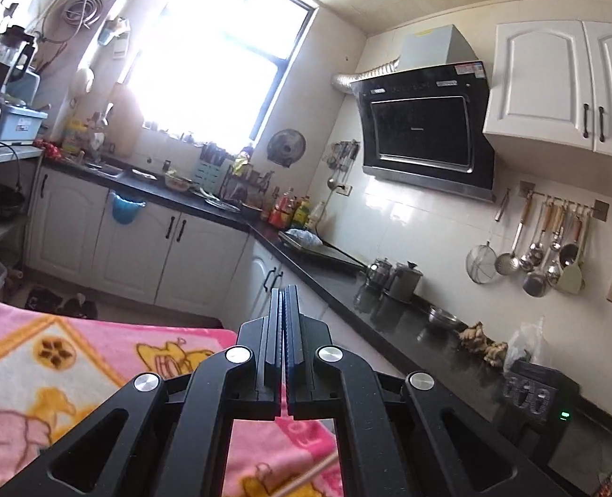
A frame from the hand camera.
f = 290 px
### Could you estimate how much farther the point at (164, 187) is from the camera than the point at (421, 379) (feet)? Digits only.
4.9

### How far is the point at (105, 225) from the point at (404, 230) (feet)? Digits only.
5.1

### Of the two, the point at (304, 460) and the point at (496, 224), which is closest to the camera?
point at (304, 460)

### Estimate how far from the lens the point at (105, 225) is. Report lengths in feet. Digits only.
4.0

